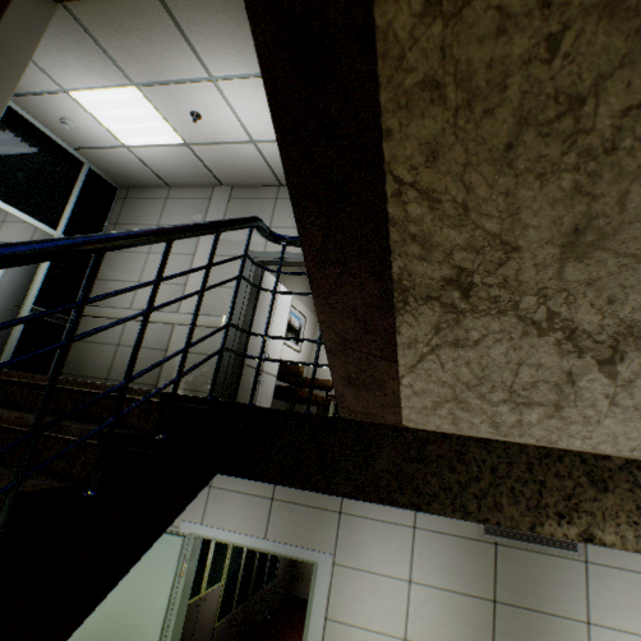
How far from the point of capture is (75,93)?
499 centimetres

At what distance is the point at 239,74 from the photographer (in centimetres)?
419

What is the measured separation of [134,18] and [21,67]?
42.3 inches

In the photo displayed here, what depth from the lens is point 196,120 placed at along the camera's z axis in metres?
4.92

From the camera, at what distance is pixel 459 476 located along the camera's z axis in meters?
1.57

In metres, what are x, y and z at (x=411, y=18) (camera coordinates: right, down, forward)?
(0.15, -0.51, 0.64)

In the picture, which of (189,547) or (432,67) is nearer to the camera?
(432,67)

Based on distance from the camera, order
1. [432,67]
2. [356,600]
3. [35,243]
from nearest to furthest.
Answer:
[432,67]
[35,243]
[356,600]

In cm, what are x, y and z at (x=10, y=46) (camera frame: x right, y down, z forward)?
(-252, -226, 342)

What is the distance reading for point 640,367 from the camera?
0.99 meters

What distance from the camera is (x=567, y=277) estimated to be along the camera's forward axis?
88 centimetres

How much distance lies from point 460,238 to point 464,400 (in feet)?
1.95

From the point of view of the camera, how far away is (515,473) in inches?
59.8

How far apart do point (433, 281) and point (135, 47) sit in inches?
183

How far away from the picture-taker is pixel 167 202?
22.1 feet

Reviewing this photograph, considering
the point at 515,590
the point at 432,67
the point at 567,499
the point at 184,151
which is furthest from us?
the point at 184,151

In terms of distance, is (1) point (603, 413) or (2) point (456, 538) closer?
(1) point (603, 413)

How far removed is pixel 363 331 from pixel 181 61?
14.2ft

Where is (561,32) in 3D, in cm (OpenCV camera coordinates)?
(38, -46, 59)

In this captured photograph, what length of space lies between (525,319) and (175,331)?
18.2 feet

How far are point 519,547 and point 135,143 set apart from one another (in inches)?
266

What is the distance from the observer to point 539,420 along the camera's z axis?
4.06 ft

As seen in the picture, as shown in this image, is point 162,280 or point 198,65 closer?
point 162,280
